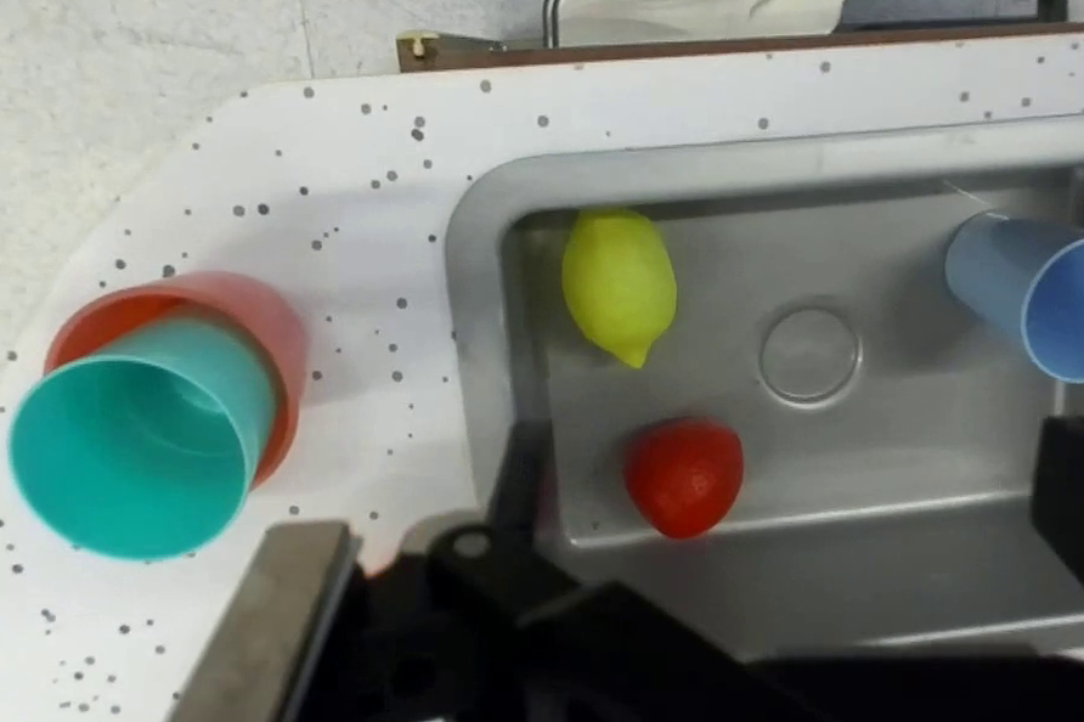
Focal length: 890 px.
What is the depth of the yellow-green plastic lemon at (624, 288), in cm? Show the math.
True size: about 3.7 cm
Opposite edges: (563, 288), (676, 288)
Size in pixels = 676 - 563 = 113 px
Depth = focal length * true size / size in pixels = 890 * 3.7 / 113 = 29.1 cm
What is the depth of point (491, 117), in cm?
24.6
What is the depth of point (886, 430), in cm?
35.4
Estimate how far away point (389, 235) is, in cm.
25.3
